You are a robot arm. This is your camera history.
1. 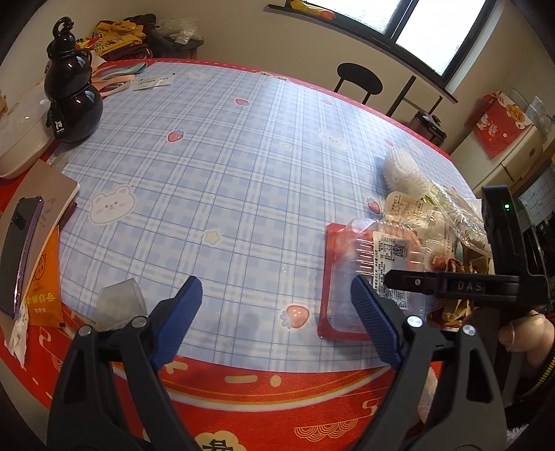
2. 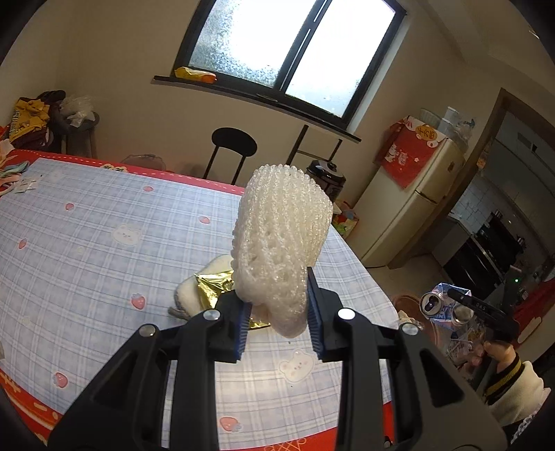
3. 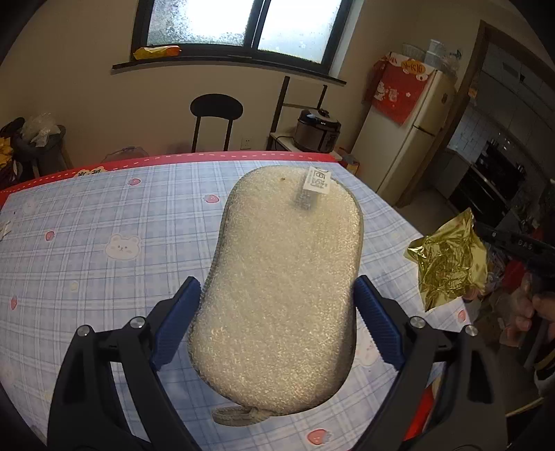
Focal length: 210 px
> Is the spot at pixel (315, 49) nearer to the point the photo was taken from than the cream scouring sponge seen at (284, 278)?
No
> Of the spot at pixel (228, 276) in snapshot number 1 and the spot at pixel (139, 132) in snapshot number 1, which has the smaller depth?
The spot at pixel (228, 276) in snapshot number 1
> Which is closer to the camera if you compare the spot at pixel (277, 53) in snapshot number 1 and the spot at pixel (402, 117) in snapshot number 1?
The spot at pixel (277, 53) in snapshot number 1
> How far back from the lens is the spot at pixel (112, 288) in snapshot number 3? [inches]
8.7 in
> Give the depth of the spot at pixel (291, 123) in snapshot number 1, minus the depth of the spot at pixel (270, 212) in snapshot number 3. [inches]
9.5 in
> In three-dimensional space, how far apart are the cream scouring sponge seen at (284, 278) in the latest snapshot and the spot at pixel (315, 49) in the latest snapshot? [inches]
69.3 in
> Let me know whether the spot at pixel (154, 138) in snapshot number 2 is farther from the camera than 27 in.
Yes
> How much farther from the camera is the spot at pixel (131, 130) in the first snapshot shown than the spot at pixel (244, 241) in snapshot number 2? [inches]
6.1 in
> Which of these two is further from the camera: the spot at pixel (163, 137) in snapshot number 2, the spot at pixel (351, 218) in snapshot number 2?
The spot at pixel (351, 218) in snapshot number 2
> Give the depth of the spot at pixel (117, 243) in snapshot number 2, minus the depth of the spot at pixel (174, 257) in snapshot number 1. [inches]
5.3 in
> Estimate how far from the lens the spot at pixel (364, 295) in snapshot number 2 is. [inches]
18.3 in
